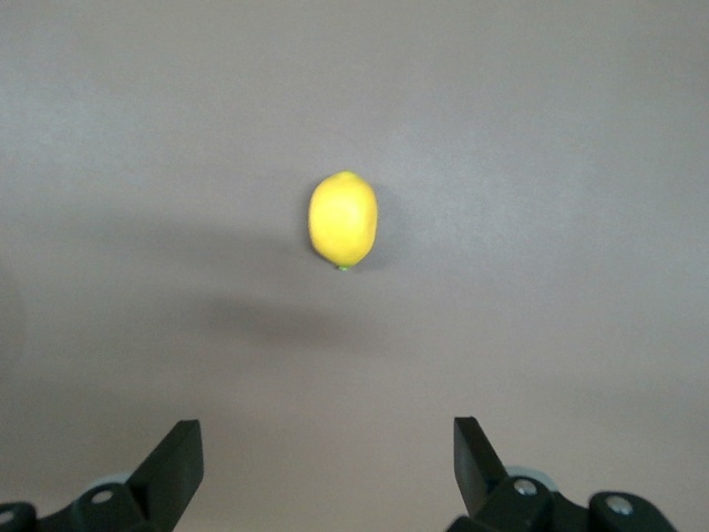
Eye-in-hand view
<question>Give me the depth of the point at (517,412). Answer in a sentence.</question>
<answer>I'd estimate 44.7 centimeters.</answer>
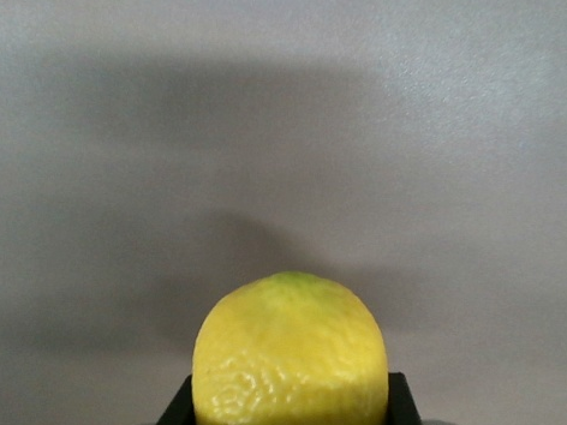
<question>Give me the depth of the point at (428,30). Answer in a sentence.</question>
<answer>I'd estimate 18.5 centimeters.</answer>
